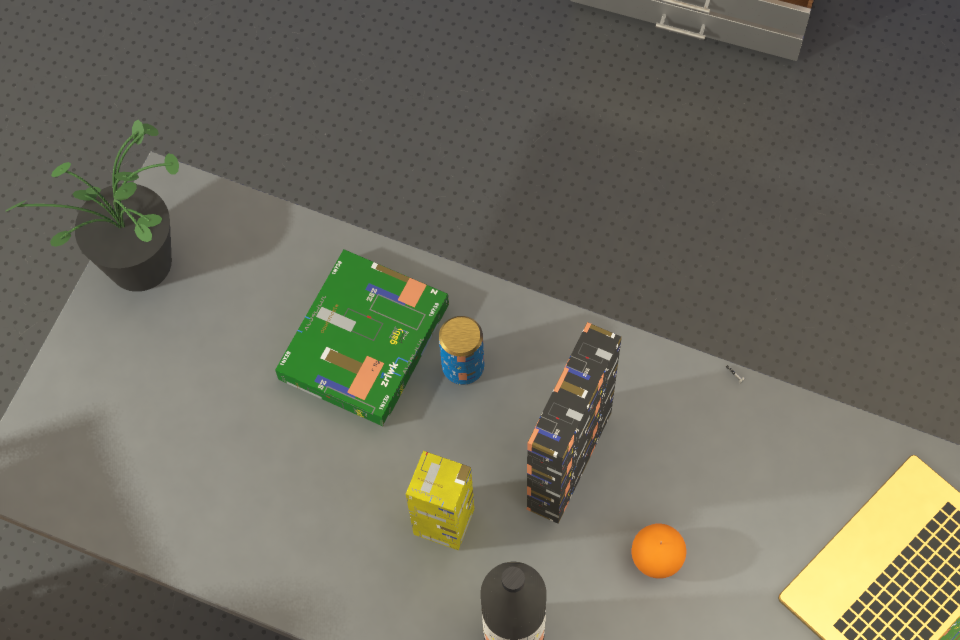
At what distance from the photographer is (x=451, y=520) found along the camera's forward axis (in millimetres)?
2394

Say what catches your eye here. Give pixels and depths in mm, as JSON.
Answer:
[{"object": "box", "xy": [440, 500], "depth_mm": 2354}, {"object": "can", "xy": [461, 350], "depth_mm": 2525}]

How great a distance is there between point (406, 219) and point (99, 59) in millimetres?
776

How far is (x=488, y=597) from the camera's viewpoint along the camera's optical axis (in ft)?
7.354

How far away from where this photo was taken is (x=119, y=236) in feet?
8.540

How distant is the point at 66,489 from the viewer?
2579 mm

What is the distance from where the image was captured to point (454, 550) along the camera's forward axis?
2.527 m

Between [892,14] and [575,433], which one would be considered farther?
[892,14]

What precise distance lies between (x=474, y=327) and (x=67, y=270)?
1.246m

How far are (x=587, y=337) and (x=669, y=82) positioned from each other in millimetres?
1400

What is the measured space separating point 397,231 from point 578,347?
1208 millimetres

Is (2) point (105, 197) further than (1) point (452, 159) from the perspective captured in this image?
No

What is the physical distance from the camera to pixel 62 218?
11.514ft

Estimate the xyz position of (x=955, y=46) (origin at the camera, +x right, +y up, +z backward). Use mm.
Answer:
(1014, 583, -3629)

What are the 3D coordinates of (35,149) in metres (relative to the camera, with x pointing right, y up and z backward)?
(-0.934, 0.358, -3.577)

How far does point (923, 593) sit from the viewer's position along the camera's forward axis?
2.472 meters

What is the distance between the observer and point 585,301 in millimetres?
3407

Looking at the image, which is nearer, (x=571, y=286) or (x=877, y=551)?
(x=877, y=551)
